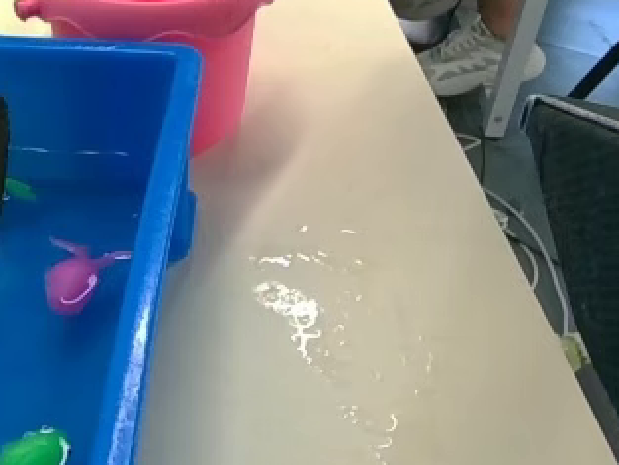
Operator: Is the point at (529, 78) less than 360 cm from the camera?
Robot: yes
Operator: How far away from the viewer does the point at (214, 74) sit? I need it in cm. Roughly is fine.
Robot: 34 cm
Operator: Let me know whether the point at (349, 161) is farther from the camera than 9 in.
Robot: yes
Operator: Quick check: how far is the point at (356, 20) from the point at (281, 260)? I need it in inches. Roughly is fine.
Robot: 8 in
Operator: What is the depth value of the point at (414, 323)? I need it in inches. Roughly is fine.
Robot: 12 in
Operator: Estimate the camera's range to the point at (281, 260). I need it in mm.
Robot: 333 mm
